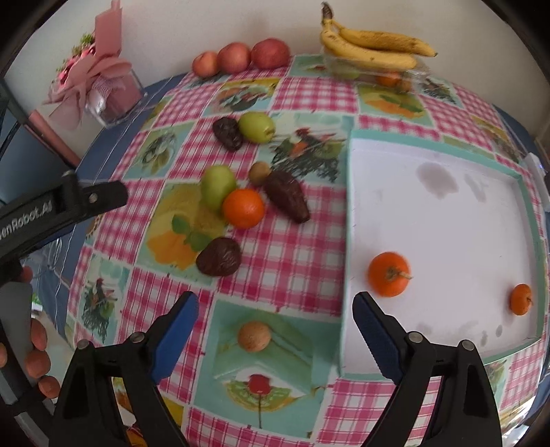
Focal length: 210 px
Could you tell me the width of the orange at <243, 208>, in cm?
3.6 cm
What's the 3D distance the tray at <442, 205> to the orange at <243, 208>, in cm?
20.3 cm
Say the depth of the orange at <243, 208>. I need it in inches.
6.9 in
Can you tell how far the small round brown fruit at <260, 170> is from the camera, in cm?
20.4 cm
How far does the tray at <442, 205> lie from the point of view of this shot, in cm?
16.8 cm
